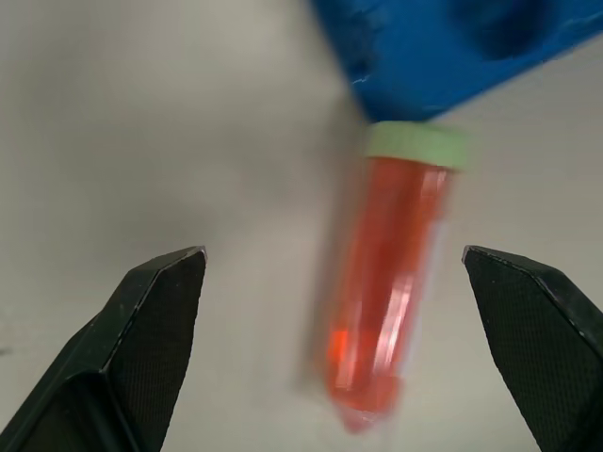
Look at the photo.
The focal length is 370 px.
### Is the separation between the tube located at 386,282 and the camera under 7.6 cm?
no

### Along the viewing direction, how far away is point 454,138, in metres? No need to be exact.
About 0.13 m.

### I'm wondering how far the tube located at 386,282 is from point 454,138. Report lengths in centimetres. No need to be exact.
Straight line: 6 cm.

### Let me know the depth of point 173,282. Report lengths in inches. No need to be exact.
Maybe 3 in.

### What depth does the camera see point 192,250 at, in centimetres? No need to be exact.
It's roughly 9 cm from the lens.

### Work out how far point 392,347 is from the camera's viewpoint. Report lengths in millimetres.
133 mm from the camera.

